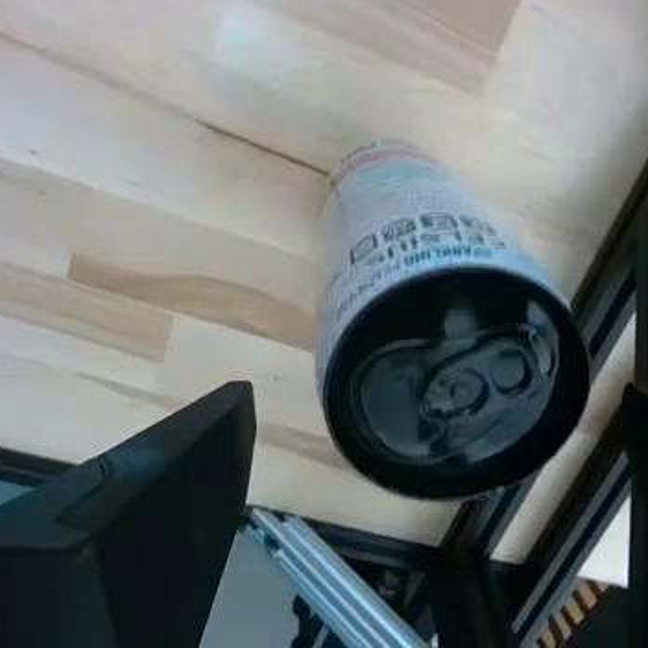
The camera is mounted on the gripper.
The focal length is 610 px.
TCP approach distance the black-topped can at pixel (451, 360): 1.3 cm
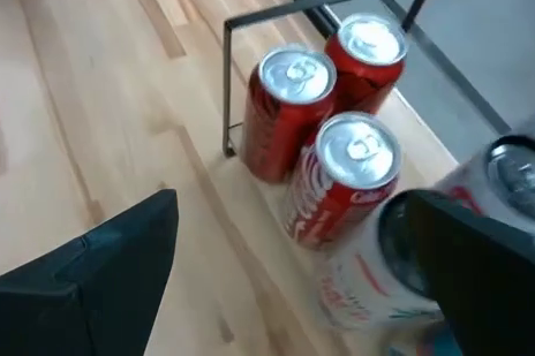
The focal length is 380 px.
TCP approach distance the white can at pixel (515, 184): 8.4 cm
